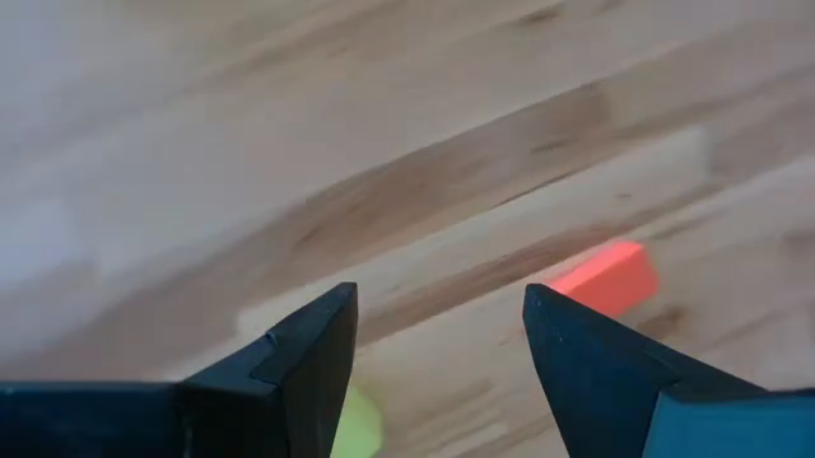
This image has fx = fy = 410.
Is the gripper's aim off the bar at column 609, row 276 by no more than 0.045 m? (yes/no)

No

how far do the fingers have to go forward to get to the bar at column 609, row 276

Still 0.107 m.

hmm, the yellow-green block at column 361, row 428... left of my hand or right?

From what I can see, left.

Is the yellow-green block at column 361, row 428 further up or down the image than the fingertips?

The yellow-green block at column 361, row 428 is further down in the image.

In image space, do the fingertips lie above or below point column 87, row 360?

In the frame, the fingertips are above point column 87, row 360.

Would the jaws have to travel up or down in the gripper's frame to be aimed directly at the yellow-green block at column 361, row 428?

Shift down.

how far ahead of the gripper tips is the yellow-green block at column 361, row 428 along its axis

It's 0.080 m.

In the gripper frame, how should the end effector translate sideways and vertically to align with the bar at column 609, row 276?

Go 0.098 m to the right and 0.044 m down.

